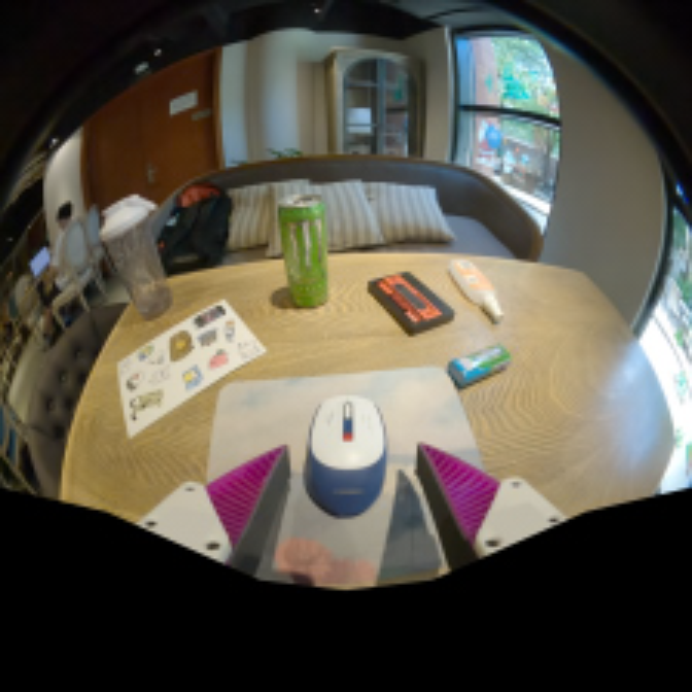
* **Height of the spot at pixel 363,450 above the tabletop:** 43 millimeters
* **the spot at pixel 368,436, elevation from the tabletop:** 43 millimeters
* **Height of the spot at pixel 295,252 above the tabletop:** 90 millimeters
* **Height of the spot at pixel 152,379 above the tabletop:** 0 millimeters
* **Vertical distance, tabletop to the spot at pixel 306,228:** 122 millimeters
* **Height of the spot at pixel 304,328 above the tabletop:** 0 millimeters
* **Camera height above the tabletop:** 236 millimeters
